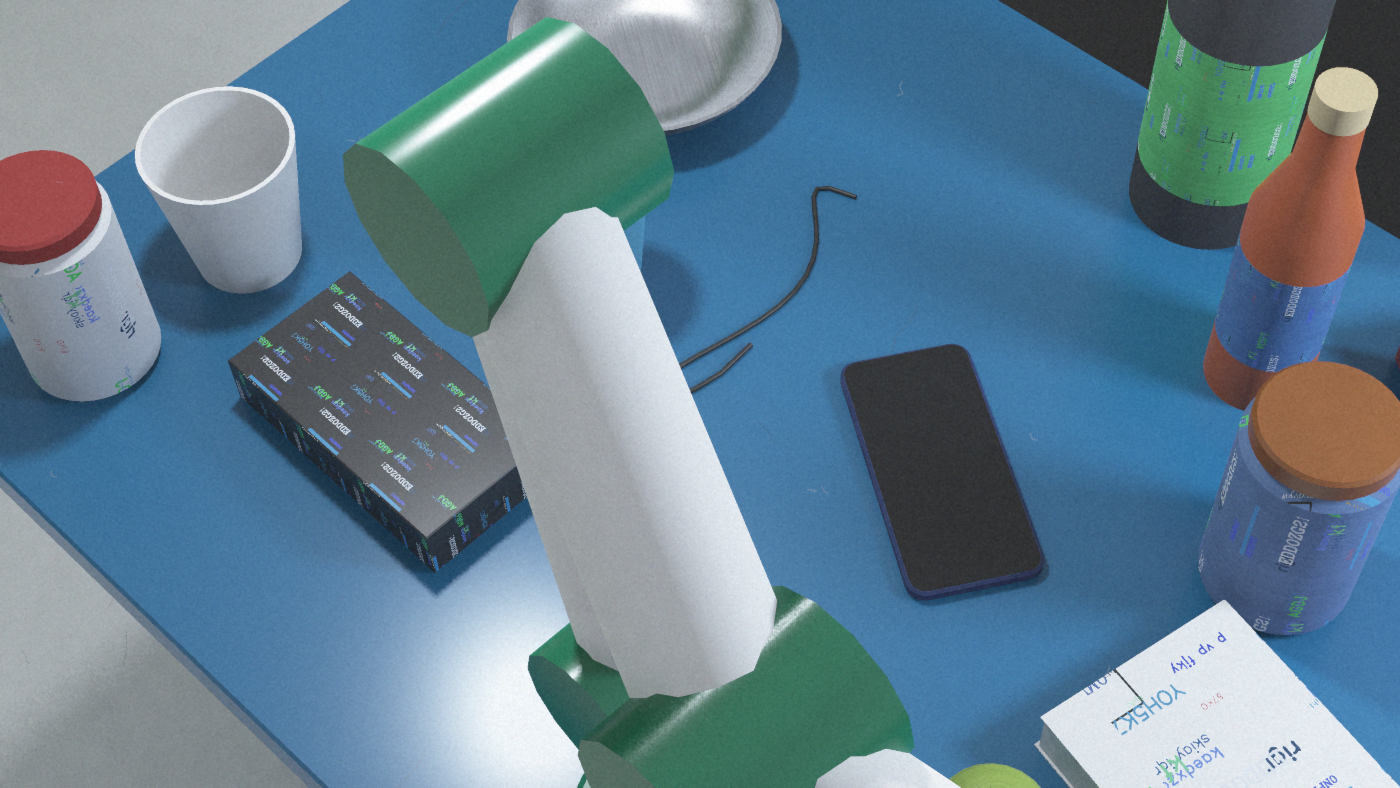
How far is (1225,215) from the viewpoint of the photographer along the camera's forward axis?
48.00 inches

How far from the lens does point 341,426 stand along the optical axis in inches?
44.96

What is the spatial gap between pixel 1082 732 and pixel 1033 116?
0.45 meters

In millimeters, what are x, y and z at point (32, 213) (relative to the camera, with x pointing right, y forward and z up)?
(-356, 1102, 96)

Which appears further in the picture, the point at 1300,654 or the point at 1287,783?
the point at 1300,654

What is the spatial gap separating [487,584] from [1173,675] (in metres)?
0.36

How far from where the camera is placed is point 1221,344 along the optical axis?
3.785 ft

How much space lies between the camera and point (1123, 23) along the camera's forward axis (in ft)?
5.29

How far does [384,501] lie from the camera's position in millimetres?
1113

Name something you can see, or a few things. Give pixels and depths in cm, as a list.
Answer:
- bowl [676,48]: 135.1 cm

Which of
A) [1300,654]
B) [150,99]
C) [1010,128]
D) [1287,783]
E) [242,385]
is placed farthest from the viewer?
[150,99]

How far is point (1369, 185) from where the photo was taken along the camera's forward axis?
153.1cm

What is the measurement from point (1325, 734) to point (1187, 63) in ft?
1.22

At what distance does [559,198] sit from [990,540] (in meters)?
0.53

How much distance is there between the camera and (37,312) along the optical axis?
1.13m

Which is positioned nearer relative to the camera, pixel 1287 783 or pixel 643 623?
pixel 643 623

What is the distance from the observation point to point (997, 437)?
1159 millimetres

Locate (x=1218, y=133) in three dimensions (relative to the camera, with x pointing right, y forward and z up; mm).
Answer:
(292, 1165, 147)
